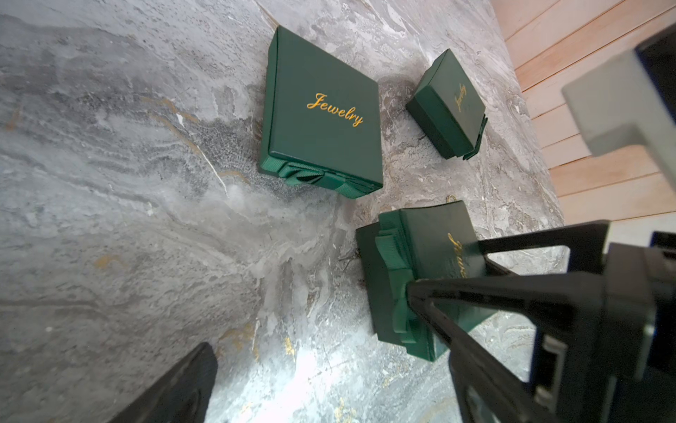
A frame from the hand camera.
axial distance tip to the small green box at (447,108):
0.201 meters
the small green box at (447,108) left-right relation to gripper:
right
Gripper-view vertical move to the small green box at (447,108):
up
